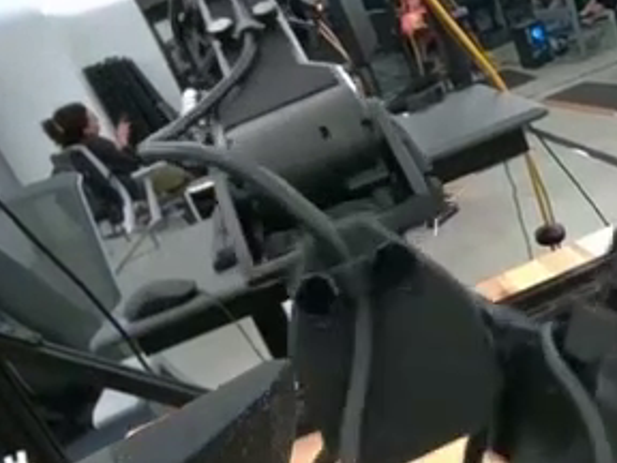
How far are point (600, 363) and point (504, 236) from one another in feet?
9.66

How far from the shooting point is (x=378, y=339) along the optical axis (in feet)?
0.69

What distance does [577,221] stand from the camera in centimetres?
301.3

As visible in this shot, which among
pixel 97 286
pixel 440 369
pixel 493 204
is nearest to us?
pixel 440 369

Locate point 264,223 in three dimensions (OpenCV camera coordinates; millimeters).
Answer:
(-15, -3, 279)

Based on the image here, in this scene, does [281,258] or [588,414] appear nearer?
[588,414]

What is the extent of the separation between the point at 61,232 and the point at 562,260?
4.184ft

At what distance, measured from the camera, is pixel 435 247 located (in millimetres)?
3289

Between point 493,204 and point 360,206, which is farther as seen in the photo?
point 493,204

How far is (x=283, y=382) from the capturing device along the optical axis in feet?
0.34

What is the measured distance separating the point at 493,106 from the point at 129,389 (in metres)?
0.75

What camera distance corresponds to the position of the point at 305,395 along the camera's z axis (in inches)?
8.23

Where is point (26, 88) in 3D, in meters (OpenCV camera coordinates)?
(-1.796, -0.925, 5.071)

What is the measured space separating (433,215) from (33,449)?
1.947 ft

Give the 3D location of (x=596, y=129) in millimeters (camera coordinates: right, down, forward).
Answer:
(1816, -653, 4171)

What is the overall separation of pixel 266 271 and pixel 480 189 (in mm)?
3695

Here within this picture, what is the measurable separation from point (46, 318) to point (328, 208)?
66.25 inches

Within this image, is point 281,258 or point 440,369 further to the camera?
point 281,258

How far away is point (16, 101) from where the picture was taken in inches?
199.86

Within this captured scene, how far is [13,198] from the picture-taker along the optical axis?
69.93 inches

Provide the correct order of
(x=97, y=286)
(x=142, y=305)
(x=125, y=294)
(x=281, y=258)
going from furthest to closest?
(x=97, y=286) → (x=125, y=294) → (x=142, y=305) → (x=281, y=258)

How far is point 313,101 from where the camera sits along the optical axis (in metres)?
0.30

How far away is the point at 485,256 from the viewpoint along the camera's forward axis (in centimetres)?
295.7
